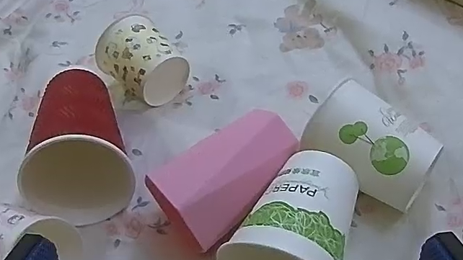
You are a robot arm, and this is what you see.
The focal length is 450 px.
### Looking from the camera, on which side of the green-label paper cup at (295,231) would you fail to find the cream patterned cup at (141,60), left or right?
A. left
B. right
B

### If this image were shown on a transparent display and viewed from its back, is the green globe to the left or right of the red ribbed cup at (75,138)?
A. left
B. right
A

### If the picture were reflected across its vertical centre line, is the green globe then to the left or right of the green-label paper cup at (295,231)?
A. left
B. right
A

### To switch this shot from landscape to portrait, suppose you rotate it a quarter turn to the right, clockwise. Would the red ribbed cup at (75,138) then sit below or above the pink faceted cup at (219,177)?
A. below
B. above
B

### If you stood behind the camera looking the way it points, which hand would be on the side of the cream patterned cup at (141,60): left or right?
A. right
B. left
B

